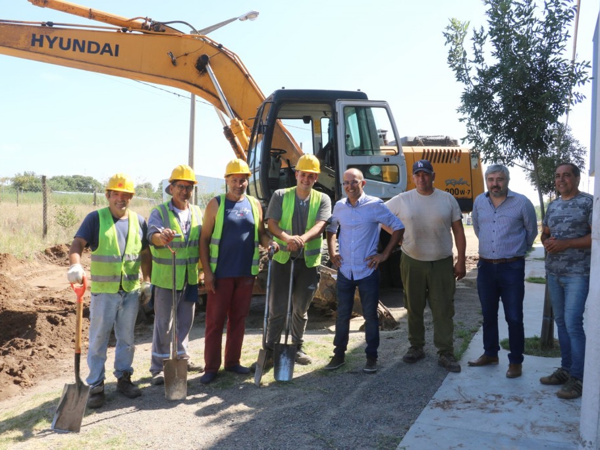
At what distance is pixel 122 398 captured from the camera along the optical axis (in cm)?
482

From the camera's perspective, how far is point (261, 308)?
8958mm

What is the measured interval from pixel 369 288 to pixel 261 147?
347cm

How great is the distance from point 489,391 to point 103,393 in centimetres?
317

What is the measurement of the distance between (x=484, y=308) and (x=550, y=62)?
106 inches

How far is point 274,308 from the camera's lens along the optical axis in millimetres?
5470

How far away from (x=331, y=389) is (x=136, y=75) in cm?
687

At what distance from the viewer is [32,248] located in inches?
528

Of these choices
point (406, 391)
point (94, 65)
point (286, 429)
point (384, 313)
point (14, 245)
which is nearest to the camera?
point (286, 429)

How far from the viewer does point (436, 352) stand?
5.89 metres

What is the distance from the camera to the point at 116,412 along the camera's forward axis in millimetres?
4495

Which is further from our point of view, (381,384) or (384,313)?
(384,313)

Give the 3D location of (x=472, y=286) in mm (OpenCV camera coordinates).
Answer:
(3354, 1190, 11082)

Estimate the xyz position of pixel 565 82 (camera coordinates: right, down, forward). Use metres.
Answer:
(2.75, -1.48, 5.90)

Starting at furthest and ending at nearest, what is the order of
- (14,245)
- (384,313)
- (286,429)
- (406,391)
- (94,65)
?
(14,245)
(94,65)
(384,313)
(406,391)
(286,429)

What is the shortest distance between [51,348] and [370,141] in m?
4.99

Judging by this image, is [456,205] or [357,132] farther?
[357,132]

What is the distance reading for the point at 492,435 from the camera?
3.86m

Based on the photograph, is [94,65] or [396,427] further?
[94,65]

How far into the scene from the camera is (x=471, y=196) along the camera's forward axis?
1029 cm

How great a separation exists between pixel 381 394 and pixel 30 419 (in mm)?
2787

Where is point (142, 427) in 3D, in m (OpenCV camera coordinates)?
(-1.14, 1.46, 4.17)

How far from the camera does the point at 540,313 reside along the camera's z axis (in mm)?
7914
